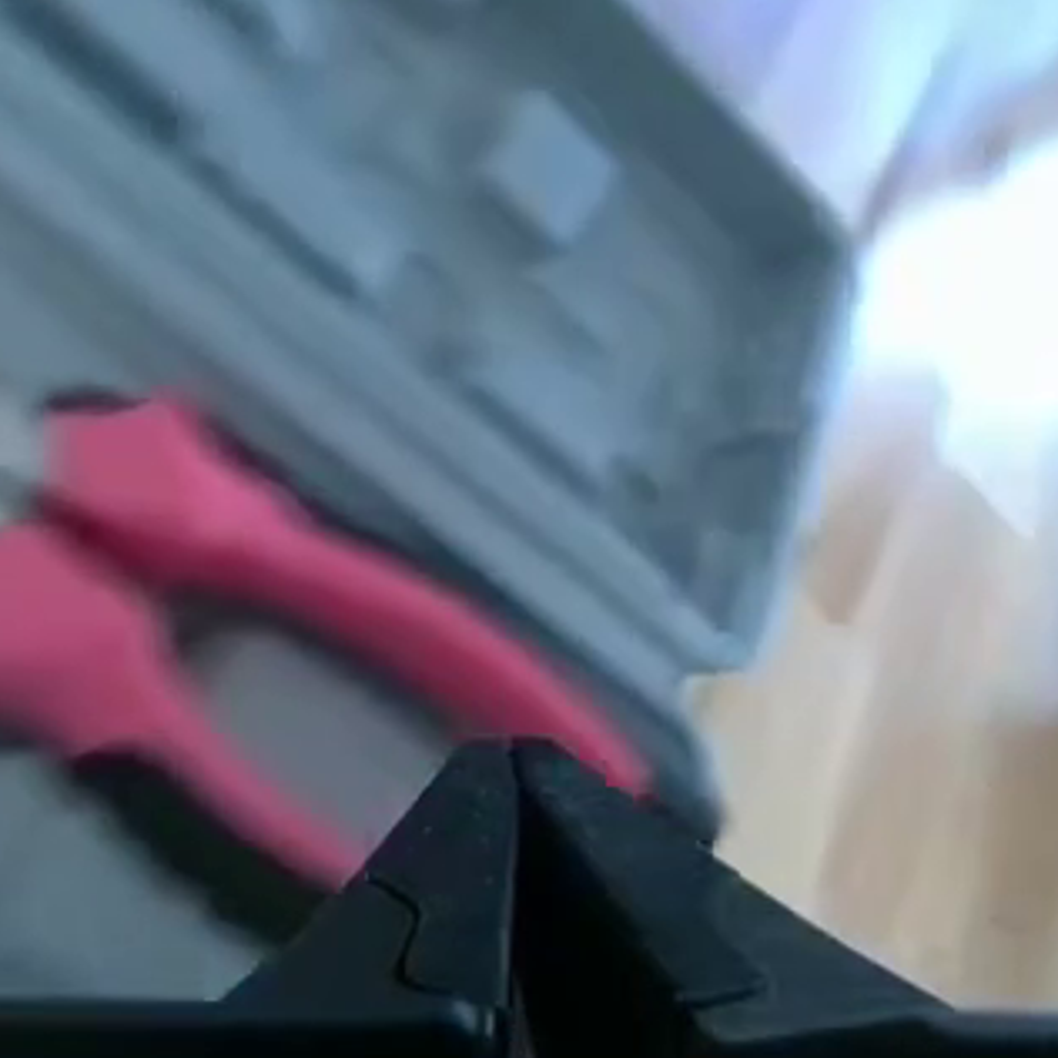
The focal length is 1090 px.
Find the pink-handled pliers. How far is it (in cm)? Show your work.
Location: (78, 513)
Opposite edges: (8, 726), (170, 396)
Size in the image = √((170 − 8)² + (726 − 396)²) = 368 px
Real size ≈ 5.0 cm
Distance from the camera = focal length × real size ÷ size in the image = 1090 × 5.0 ÷ 368 = 14.8 cm
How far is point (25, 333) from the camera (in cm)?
15.0
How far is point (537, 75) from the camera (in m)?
0.229
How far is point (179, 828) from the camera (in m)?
0.147
